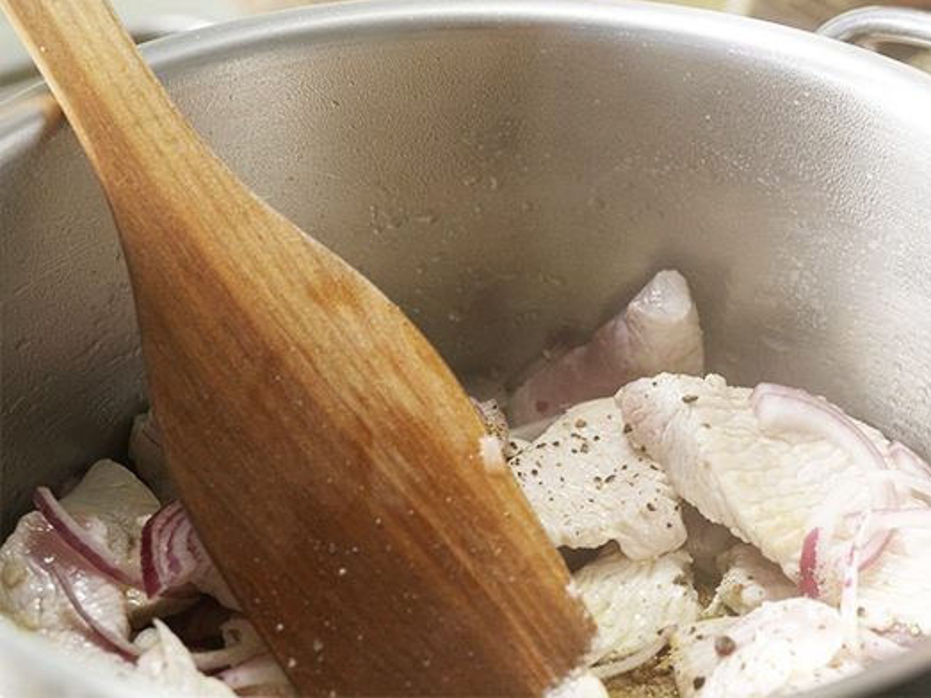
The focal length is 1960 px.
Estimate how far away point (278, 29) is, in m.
0.343
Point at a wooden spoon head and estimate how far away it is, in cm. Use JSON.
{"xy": [346, 476], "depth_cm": 32.0}
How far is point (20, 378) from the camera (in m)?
0.339
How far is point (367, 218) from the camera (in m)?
0.369
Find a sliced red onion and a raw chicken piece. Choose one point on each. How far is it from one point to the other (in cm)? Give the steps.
Sliced red onion: at (835, 433), depth ≈ 34.6 cm
Raw chicken piece: at (800, 488), depth ≈ 33.7 cm
Difference in the image plane ≈ 1.1 cm
Depth difference = 34.6 - 33.7 = 0.9 cm
Total distance = sqrt(difference in the image plane^2 + depth difference^2) = sqrt(1.1^2 + 0.9^2) = 1.4 cm
